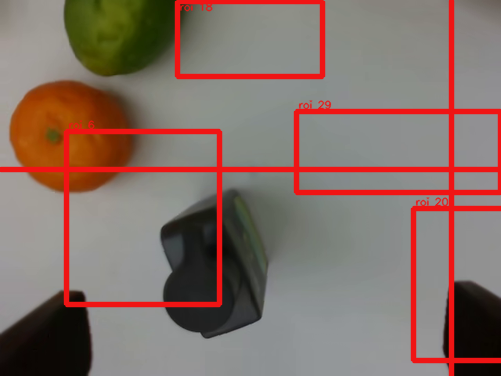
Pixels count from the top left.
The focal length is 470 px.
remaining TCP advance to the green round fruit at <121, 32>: 7.2 inches
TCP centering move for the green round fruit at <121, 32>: left by 3.0 inches; up by 2.1 inches
